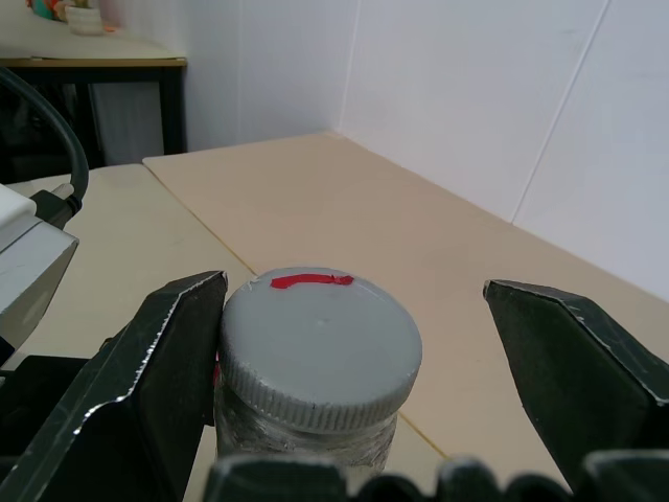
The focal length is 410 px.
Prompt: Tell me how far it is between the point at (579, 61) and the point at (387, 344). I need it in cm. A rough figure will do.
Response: 62

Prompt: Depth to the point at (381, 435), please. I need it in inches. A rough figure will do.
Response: 3

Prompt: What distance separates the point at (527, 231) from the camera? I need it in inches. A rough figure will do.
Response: 25

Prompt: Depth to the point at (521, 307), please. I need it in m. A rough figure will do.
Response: 0.08

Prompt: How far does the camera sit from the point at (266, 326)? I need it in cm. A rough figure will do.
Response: 8

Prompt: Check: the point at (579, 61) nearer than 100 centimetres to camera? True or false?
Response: true

